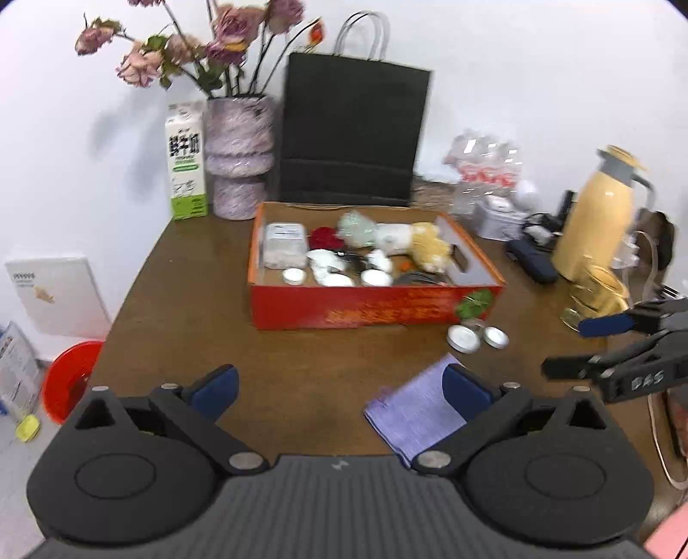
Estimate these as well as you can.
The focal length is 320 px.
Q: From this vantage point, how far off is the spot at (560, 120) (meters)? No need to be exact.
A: Approx. 0.62 m
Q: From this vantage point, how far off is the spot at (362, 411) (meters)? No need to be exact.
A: Approx. 0.31 m
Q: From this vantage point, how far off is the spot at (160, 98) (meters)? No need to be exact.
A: Approx. 0.51 m
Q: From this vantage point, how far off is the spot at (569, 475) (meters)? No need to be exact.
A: Approx. 0.04 m
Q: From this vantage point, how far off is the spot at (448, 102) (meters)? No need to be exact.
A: Approx. 0.59 m
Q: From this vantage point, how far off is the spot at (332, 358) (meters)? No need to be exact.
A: Approx. 0.36 m
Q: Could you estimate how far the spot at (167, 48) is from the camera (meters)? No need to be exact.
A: Approx. 0.36 m
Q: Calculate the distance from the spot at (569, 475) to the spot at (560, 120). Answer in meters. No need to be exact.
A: Approx. 0.93 m
